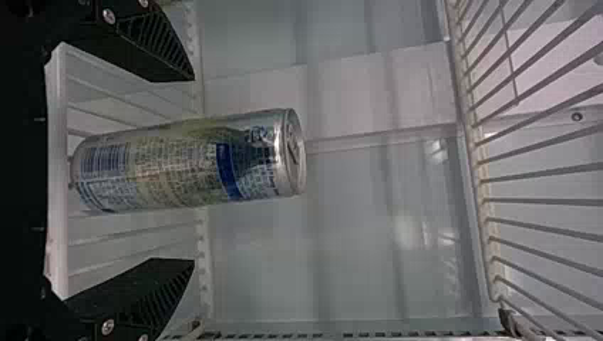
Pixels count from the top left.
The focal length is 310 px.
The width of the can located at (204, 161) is 5.1 centimetres.
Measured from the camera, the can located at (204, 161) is 16.5 centimetres away.
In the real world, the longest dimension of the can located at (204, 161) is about 13.7 centimetres.
